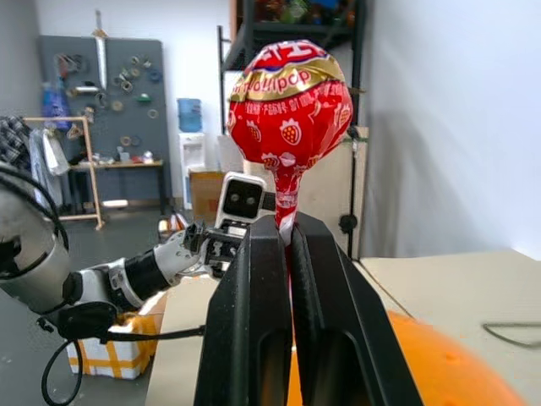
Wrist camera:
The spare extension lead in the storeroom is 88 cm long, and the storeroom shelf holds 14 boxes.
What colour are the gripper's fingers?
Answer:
Black
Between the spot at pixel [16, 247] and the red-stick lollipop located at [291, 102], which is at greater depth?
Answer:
Of the two, the spot at pixel [16, 247] and the red-stick lollipop located at [291, 102], the farther is the spot at pixel [16, 247].
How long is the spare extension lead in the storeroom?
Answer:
The spare extension lead is 88 cm long.
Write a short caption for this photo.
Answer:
Robot gripper holding a wrapped lollipop
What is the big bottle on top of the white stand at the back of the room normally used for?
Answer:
Supplying drinking water
